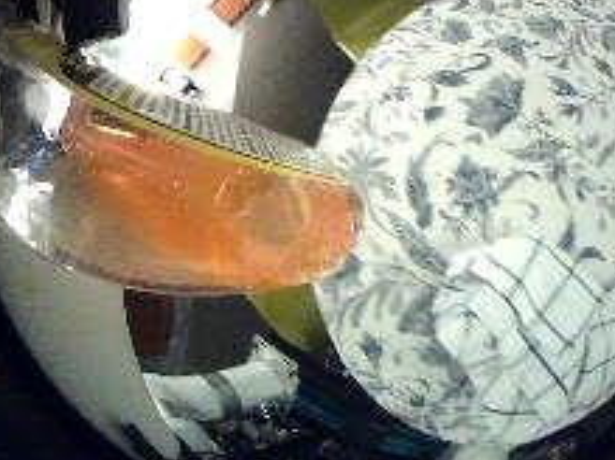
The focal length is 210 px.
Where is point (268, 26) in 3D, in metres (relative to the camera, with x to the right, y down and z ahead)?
(-0.832, -3.071, 2.320)

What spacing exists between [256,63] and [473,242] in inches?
120.75

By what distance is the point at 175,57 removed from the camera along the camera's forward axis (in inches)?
121.05

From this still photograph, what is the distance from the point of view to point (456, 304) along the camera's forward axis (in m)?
0.183

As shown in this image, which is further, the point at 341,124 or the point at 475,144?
the point at 341,124

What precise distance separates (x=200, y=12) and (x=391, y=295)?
5.299m

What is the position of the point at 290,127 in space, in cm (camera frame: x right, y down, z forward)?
(-16.0, -80.0, 157.4)

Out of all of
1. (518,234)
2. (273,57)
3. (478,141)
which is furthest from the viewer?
(273,57)

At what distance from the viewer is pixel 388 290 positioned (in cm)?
28.8

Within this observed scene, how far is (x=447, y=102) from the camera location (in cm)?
23.3

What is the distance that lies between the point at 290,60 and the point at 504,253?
2418 millimetres

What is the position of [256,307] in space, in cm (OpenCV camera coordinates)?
(-20.9, 32.4, 90.8)

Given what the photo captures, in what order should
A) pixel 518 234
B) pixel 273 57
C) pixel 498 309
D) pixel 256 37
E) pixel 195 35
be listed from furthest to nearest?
pixel 195 35
pixel 256 37
pixel 273 57
pixel 518 234
pixel 498 309

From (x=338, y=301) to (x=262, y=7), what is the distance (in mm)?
5125

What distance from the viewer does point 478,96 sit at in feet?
0.671

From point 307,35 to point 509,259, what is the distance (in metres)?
2.617

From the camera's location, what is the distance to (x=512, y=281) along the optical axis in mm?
155

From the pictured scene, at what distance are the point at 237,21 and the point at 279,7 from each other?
1512 millimetres

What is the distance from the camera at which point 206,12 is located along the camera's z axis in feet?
8.504

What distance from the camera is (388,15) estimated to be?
62.2 centimetres

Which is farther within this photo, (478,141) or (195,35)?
(195,35)

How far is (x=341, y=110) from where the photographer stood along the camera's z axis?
0.354 meters

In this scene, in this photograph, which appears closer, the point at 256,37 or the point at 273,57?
the point at 273,57
